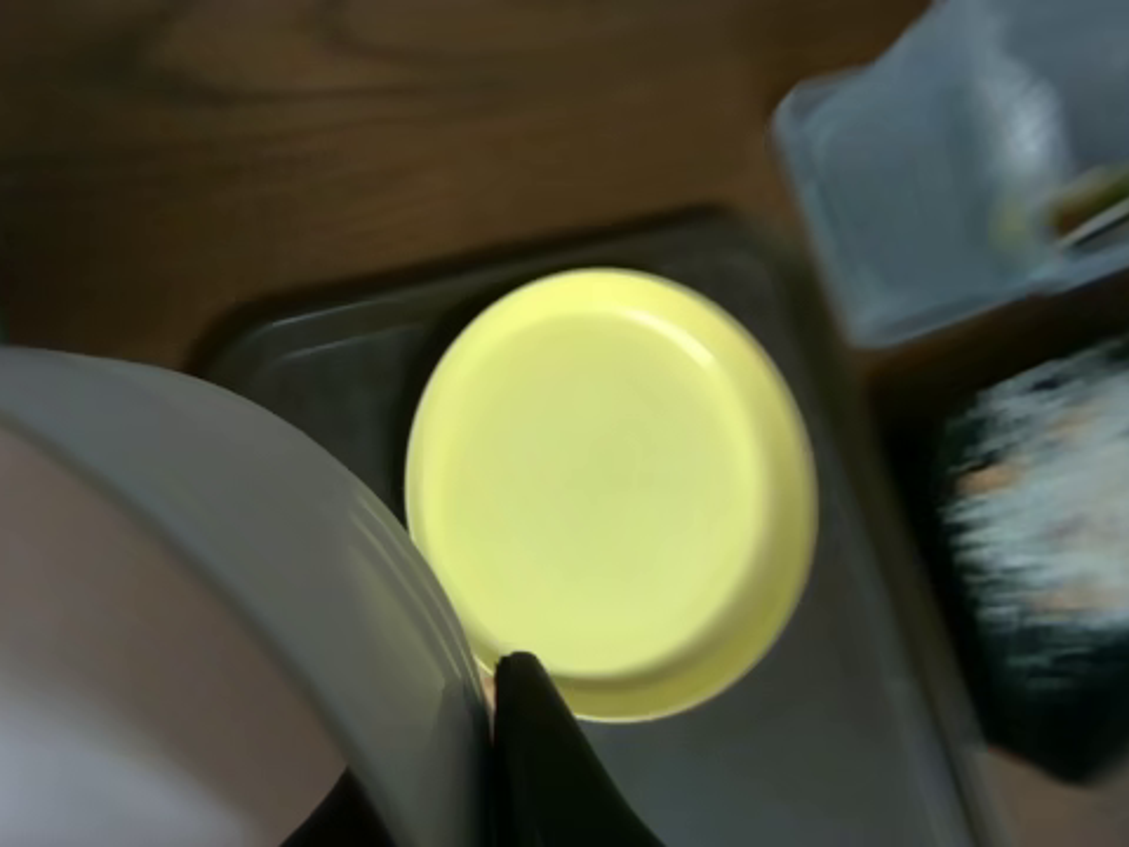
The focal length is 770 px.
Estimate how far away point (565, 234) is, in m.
0.352
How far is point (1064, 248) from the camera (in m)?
0.424
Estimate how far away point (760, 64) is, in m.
0.399
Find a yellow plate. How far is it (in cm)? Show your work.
Position in the image: (610, 492)
Opposite edges: (513, 296), (718, 690)
Size in pixels = sqrt((718 - 513)^2 + (690 - 296)^2) = 444 px
Physical size ≈ 18.8 cm
Distance = focal length * physical size / size in pixels = 770 * 18.8 / 444 = 32.6 cm
